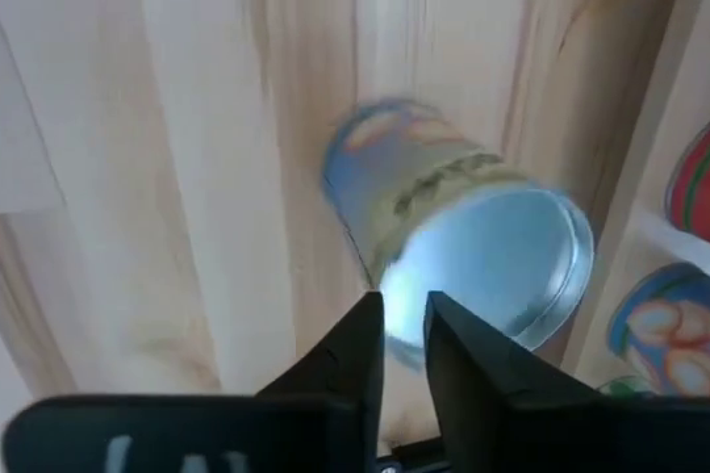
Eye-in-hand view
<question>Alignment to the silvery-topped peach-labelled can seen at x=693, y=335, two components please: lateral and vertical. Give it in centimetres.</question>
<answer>right 14.1 and down 5.3</answer>
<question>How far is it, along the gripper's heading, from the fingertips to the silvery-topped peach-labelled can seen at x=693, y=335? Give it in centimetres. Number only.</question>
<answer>6.9</answer>
